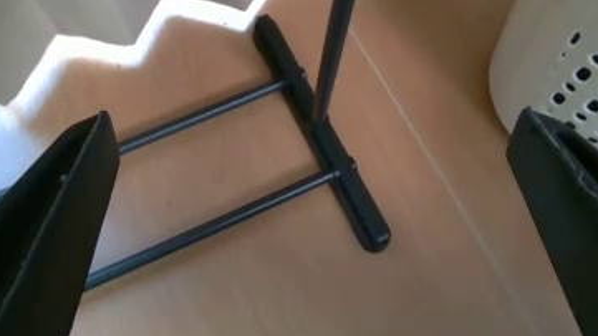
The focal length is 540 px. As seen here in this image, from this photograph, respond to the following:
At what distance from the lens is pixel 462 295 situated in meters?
0.755

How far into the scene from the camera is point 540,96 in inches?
28.01

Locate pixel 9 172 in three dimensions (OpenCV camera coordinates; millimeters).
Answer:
(-426, 7, 771)

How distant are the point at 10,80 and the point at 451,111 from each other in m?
0.664

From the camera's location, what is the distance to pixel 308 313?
732mm

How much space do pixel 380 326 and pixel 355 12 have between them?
1.682 ft

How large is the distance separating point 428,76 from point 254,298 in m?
0.448

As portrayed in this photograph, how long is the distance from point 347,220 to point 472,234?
18.2cm

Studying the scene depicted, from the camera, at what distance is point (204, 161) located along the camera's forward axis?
0.802 m

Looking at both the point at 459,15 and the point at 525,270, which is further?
the point at 459,15

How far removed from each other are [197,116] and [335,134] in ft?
0.686

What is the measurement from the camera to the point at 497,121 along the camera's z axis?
0.859 metres

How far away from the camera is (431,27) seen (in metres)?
0.918

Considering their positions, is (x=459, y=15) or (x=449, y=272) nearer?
(x=449, y=272)

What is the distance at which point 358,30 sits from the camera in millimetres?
903

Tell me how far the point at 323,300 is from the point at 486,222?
0.265 meters

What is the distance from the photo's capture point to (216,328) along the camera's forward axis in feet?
2.351

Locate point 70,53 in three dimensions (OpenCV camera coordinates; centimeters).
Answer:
(-36.8, -18.4, 84.5)

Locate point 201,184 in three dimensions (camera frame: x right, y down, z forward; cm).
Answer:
(-14.5, 2.4, 78.8)

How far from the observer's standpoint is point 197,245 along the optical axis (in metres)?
0.757

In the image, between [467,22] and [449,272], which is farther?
[467,22]
